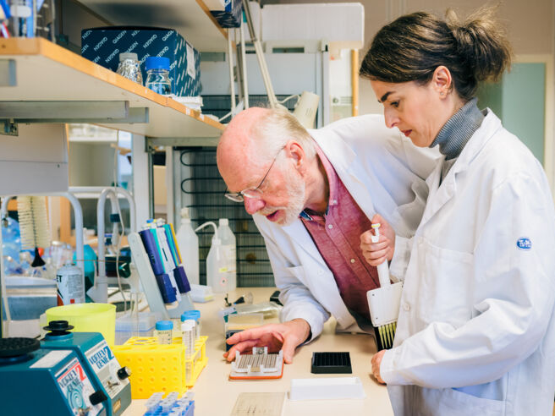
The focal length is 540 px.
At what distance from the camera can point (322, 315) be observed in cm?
167

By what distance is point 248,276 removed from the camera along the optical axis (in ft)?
8.24

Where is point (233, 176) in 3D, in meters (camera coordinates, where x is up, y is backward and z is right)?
(0.09, -1.52, -0.12)

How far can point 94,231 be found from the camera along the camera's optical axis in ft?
15.0

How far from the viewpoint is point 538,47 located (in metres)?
4.08

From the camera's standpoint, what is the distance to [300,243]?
1716mm

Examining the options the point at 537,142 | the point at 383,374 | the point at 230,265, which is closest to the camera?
the point at 383,374

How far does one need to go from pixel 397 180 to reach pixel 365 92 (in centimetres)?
263

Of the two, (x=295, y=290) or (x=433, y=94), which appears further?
(x=295, y=290)

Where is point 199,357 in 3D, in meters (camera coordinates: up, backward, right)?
(-0.37, -1.35, -0.20)

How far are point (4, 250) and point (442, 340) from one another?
2.67 metres

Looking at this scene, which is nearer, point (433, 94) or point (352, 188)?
point (433, 94)

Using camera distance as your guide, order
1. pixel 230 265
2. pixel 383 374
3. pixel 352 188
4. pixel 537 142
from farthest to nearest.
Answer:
pixel 537 142
pixel 230 265
pixel 352 188
pixel 383 374

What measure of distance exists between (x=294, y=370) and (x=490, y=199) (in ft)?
2.04

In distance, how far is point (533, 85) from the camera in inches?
161

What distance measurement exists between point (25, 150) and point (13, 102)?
0.40m

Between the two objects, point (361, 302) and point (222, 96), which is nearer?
point (361, 302)

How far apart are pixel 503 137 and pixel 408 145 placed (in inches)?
17.0

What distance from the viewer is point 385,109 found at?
55.3 inches

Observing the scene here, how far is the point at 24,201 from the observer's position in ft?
8.40

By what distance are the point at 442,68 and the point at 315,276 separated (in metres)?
0.73

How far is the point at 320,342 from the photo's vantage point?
163cm

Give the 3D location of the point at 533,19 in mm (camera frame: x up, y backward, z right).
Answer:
(1416, -4092, 1925)
